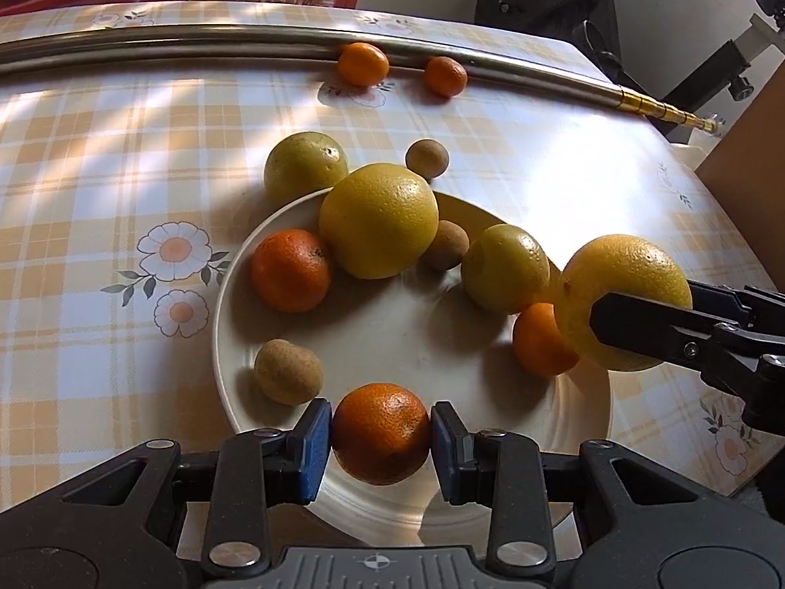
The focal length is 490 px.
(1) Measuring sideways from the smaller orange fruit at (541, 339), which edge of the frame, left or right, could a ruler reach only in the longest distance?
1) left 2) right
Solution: 1) left
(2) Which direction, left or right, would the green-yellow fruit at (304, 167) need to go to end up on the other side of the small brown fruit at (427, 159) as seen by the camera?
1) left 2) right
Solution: 2) right
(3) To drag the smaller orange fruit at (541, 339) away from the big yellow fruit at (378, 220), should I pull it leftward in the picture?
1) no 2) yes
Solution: 1) no
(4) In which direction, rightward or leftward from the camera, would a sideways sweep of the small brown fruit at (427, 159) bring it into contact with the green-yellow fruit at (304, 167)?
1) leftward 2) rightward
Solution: 1) leftward
